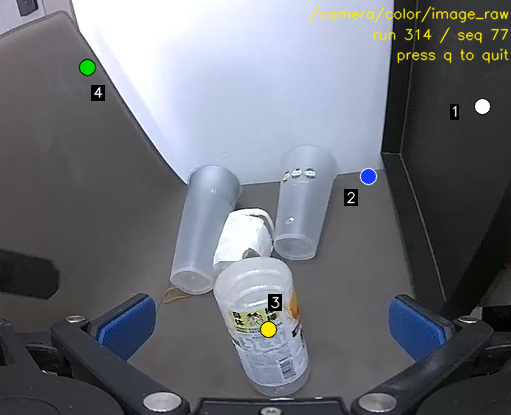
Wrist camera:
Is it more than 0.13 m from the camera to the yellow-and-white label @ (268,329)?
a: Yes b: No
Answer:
a
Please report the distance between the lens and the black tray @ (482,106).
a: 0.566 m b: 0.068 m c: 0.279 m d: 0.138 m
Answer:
c
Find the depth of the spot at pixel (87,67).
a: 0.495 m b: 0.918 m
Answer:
a
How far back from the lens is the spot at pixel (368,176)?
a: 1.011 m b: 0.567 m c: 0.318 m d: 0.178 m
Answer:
b
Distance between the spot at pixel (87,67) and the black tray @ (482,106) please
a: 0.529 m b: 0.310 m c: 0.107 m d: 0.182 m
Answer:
a
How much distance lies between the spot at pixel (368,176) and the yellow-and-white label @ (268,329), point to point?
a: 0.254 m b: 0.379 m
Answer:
b
